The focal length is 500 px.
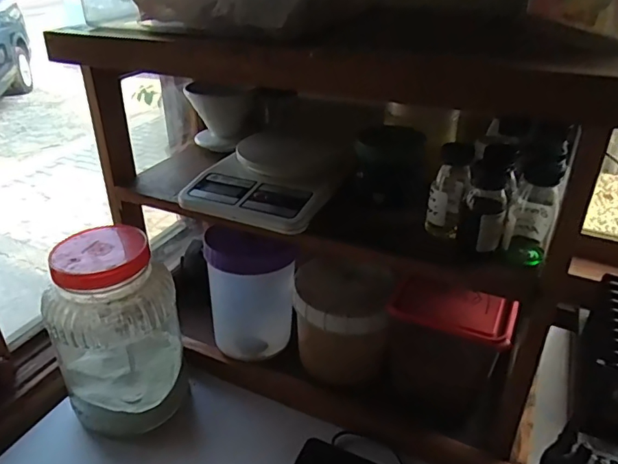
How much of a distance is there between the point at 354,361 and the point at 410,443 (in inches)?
4.48

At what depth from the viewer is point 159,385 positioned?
626mm

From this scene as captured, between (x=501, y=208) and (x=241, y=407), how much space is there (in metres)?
0.416

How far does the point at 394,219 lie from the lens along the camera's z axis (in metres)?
0.586

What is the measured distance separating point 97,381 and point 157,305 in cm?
14.6

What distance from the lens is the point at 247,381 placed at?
0.694 metres

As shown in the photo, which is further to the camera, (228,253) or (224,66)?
(228,253)

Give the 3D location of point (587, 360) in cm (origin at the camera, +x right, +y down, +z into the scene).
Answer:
(34.4, 15.9, 64.5)

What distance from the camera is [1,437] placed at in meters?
0.621

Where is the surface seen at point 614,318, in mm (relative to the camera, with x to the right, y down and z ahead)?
(383, 109, 657)

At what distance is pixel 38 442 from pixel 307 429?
34.8 cm

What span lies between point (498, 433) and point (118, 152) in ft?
1.958

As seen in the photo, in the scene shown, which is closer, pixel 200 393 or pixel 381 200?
pixel 381 200

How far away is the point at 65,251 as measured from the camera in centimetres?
55.5

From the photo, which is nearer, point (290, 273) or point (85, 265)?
point (85, 265)

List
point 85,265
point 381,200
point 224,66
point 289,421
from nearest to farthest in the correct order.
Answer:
point 224,66 → point 85,265 → point 381,200 → point 289,421

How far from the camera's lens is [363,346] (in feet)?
2.003

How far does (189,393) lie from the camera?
0.687 m

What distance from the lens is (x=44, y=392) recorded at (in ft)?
2.161

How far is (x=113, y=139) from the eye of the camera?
63.5 centimetres

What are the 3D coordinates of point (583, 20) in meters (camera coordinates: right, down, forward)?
(0.249, -0.193, 0.474)

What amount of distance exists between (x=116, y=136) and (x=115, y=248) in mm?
164

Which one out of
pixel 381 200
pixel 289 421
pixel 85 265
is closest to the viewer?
pixel 85 265
